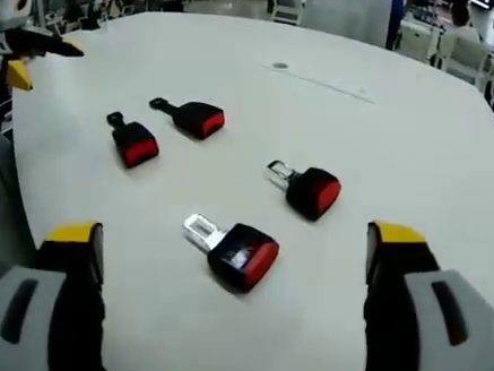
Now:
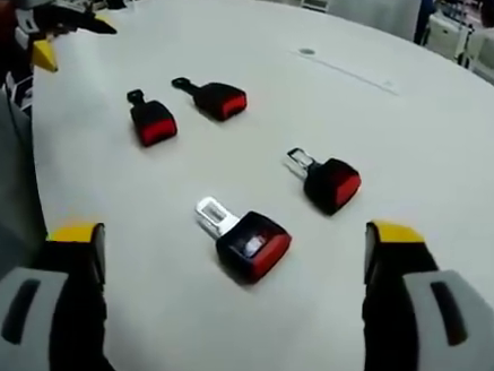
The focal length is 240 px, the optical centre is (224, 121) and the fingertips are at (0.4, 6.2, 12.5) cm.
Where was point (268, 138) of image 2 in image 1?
[248, 153]
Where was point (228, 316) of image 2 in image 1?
[225, 324]
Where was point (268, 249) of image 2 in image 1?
[258, 258]
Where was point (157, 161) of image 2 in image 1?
[141, 181]
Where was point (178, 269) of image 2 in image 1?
[171, 284]
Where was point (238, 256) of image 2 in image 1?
[230, 267]
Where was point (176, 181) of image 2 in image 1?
[162, 200]
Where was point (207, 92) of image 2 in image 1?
[186, 111]
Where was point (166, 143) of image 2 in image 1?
[149, 163]
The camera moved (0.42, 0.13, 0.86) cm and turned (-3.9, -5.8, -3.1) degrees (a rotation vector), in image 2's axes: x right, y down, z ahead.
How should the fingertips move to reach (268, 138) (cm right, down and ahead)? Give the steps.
Match in image 1: (248, 153)
Lens distortion: small
Corrected for the turn = (248, 153) rotated by (3.9, 5.8, 3.1) degrees = (271, 139)
Shift in x = 271 − 268 = 3 px, too small to triangulate
Depth ≈ 30.1 cm
Right of the camera = (x − centre x) × depth / focal length = (268 − 224) × 30.1 / 240 = 5.5 cm
Down from the camera = (y − centre y) × depth / focal length = (138 − 121) × 30.1 / 240 = 2.1 cm
From the fingertips = (right, down, depth) − fingertips = (5.5, 2.1, 30.1) − (0.4, 6.2, 12.5) = (5.1, -4.1, 17.6) cm
Would the fingertips close on that exact spot? no
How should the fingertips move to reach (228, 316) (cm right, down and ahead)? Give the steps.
Match in image 1: (225, 324)
Lens distortion: too large to triangulate
Depth ≈ 13.7 cm
Right of the camera ≈ 0.3 cm
Down from the camera ≈ 14.8 cm
From the fingertips = (right, down, depth) − fingertips = (0.3, 14.8, 13.7) − (0.4, 6.2, 12.5) = (-0.1, 8.6, 1.2) cm
Would the fingertips close on that exact spot? no
